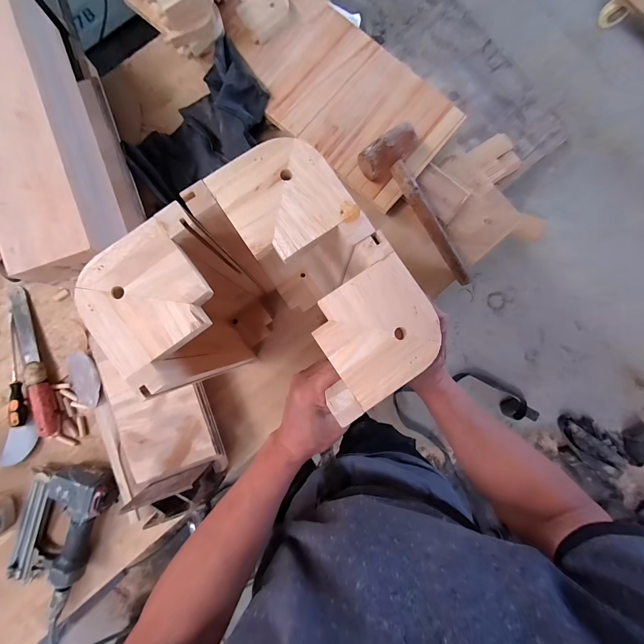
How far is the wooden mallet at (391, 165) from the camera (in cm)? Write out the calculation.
Endpoints: (401, 124), (460, 285)
Physical size ~ 34.2 cm
Size in the image = sqrt((460 - 401)**2 + (285 - 124)**2) = 171 px
Focal length ~ 290 px
Distance = focal length * physical size / size in the image = 290 * 34.2 / 171 = 58.0 cm
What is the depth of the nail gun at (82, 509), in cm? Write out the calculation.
Endpoints: (105, 466), (55, 589)
Physical size ~ 23.8 cm
Size in the image = sqrt((105 - 55)**2 + (589 - 466)**2) = 133 px
Distance = focal length * physical size / size in the image = 290 * 23.8 / 133 = 51.9 cm
